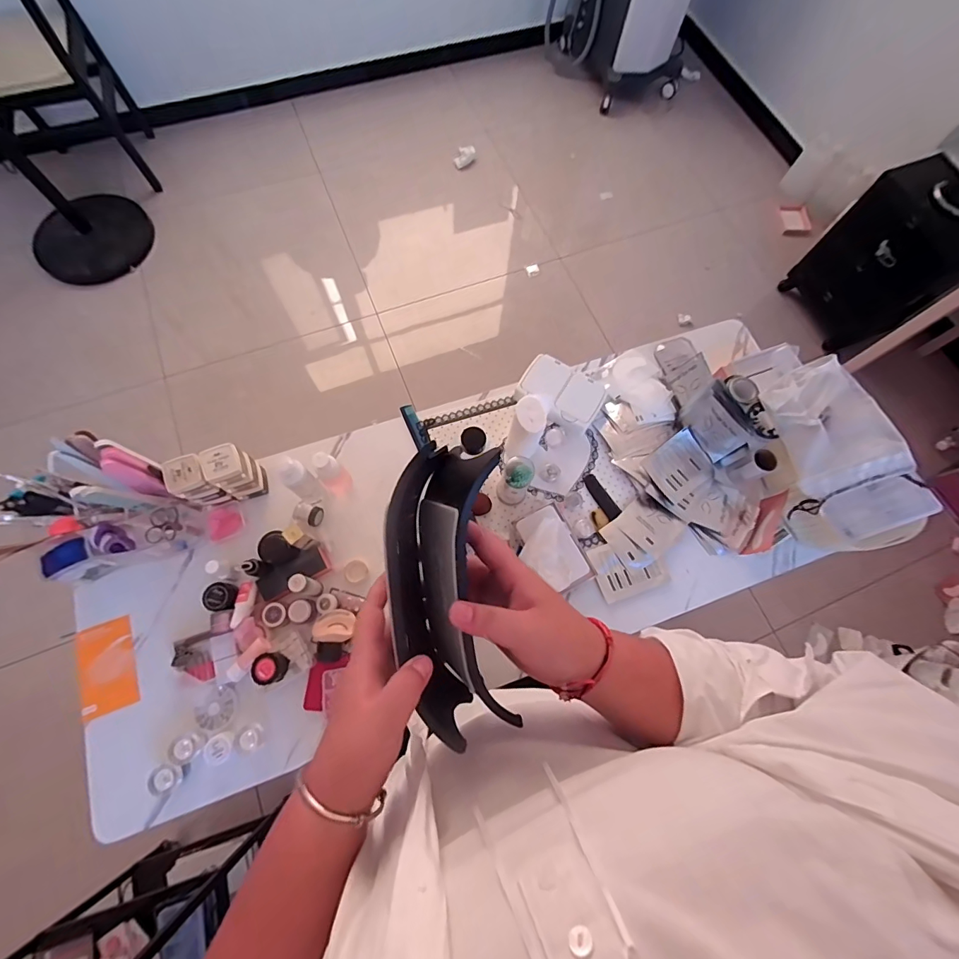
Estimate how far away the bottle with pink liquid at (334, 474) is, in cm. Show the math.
Edge pixels: (313, 455), (350, 492)
Physical size ≈ 7.7 cm
Apparent size = sqrt((350 - 313)^2 + (492 - 455)^2) = 52 px
Focal length ≈ 440 px
Distance from the camera = focal length * physical size / apparent size = 440 * 7.7 / 52 = 65.2 cm
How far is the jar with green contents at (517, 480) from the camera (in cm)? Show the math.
Edge pixels: (515, 456), (515, 505)
Physical size ≈ 7.4 cm
Apparent size = 505 - 456 = 49 px
Distance from the camera = focal length * physical size / apparent size = 440 * 7.4 / 49 = 66.4 cm
